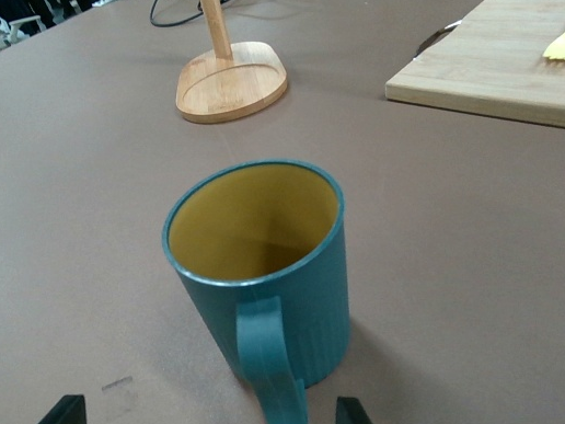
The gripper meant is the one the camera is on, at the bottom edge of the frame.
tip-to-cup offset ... right 0.8 inches, then up 2.1 inches, then forward 0.1 inches
